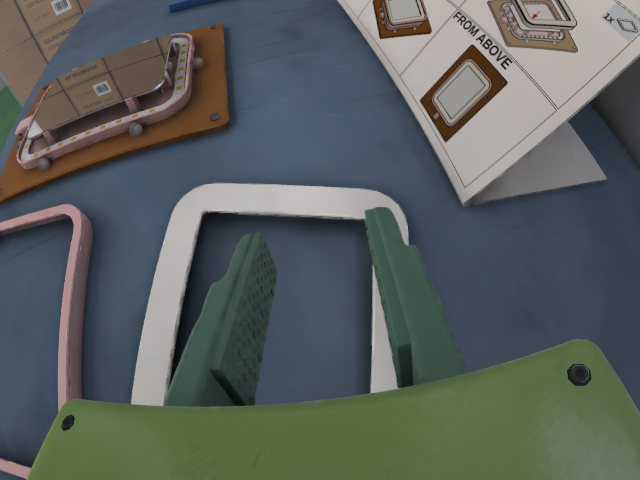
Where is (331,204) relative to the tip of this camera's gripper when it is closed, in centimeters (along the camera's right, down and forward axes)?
(0.8, -1.8, 5.8)

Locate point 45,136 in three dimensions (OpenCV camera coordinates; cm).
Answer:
(-27.1, -10.2, 23.5)

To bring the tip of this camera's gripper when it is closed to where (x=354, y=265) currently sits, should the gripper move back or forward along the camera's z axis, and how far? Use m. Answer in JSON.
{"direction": "forward", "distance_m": 0.057}

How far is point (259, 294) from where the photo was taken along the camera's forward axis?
11.2cm

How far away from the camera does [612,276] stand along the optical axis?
0.20m

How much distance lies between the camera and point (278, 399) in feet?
0.55

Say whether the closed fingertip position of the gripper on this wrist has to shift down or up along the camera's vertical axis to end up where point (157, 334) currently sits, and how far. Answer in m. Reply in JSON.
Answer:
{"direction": "down", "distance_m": 0.058}

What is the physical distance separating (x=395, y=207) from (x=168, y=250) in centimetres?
14.4

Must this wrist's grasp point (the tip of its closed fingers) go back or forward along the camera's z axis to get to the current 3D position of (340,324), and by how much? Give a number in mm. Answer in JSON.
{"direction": "forward", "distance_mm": 40}

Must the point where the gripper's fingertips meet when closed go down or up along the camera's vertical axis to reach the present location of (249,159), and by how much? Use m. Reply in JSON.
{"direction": "up", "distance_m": 0.057}

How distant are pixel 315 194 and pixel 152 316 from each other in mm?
124

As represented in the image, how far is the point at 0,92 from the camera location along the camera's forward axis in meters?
1.82

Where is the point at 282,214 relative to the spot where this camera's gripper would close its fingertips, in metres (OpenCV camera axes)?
(-0.023, -0.012, 0.057)

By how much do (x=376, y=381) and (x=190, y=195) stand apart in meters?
0.16

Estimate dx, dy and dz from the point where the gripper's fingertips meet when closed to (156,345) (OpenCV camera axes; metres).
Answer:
(-0.091, 0.063, 0.016)

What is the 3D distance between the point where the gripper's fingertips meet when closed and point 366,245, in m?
0.07

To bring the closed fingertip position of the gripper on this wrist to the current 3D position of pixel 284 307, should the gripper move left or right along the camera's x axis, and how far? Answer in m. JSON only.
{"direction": "left", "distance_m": 0.021}

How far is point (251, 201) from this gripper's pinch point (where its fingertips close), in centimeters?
7.6

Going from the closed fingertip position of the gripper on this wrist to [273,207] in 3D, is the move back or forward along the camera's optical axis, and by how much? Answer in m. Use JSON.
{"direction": "forward", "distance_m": 0.057}

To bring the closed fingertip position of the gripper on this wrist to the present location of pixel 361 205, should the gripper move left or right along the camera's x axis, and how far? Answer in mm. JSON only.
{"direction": "right", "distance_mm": 26}
